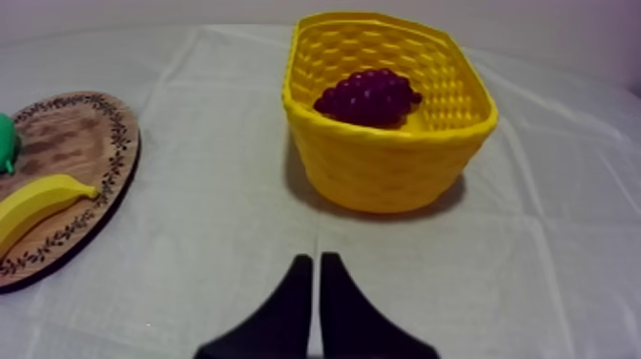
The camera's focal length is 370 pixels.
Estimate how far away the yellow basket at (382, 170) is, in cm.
27.5
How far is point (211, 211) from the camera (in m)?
0.316
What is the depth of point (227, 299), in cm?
26.1
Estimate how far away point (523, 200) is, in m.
0.354
